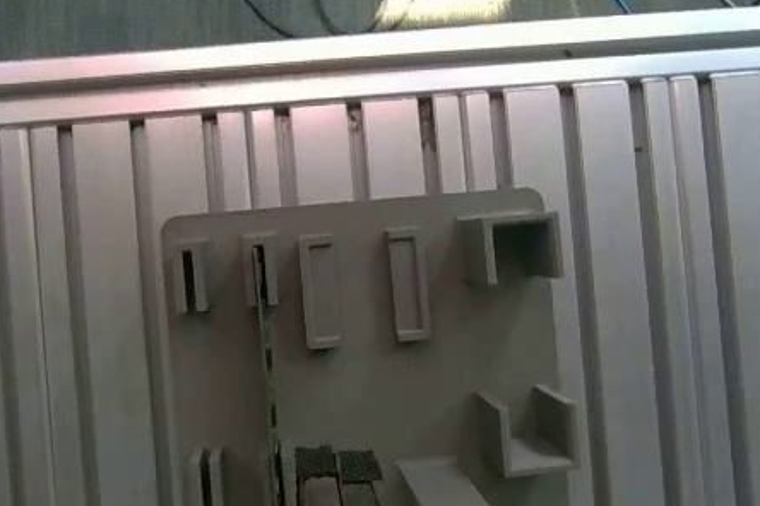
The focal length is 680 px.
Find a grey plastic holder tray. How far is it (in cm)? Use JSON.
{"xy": [408, 308], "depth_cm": 35.4}
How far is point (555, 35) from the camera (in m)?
0.37
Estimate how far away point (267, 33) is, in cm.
121.8
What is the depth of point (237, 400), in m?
0.36
